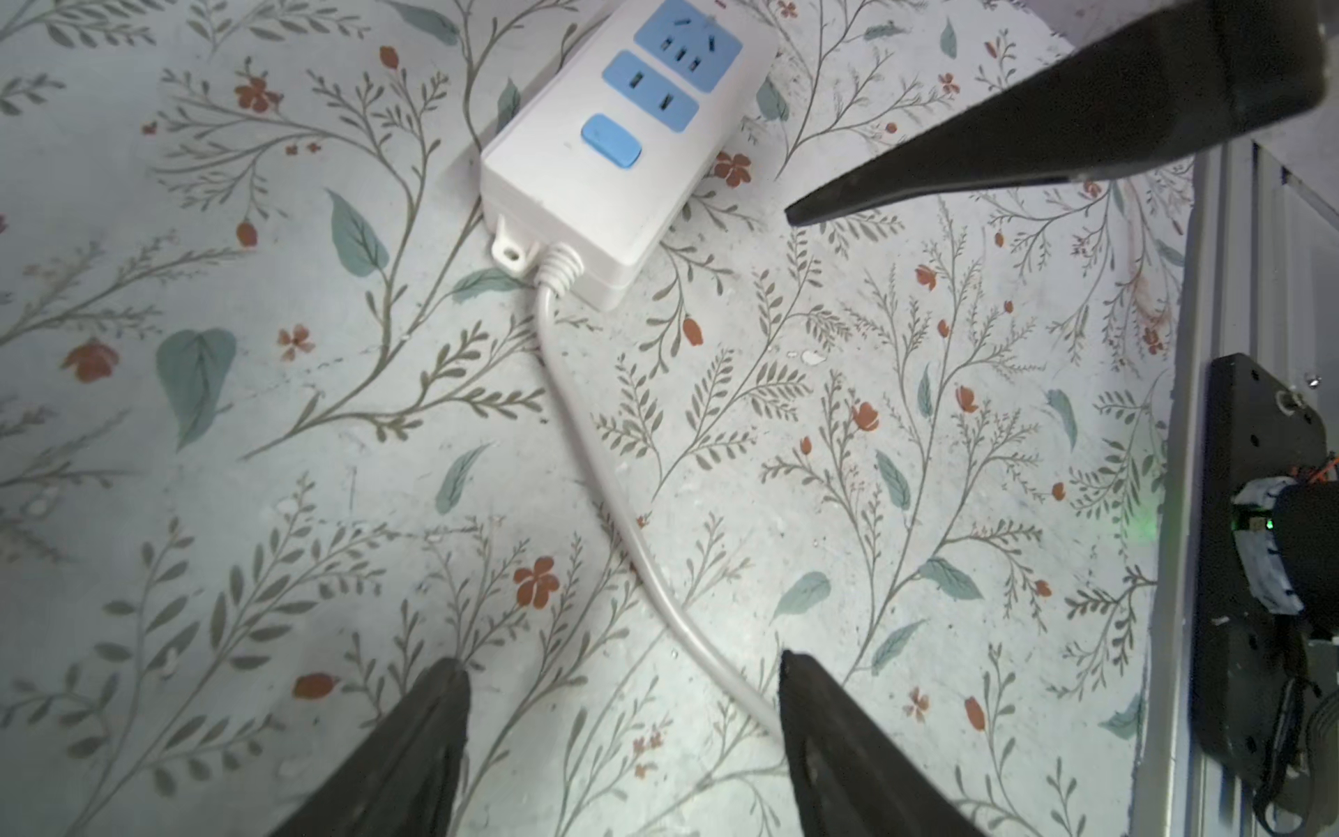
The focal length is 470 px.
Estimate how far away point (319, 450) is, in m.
0.14
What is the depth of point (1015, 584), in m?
0.20
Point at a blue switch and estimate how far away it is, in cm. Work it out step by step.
Pixel: (607, 134)
Edge pixels: (586, 121), (636, 159)
Apparent size = √((636 − 586)² + (159 − 121)²) = 63 px
Real size ≈ 2.0 cm
Depth = focal length × real size ÷ apparent size = 470 × 2.0 ÷ 63 = 14.9 cm
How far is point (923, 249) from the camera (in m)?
0.23
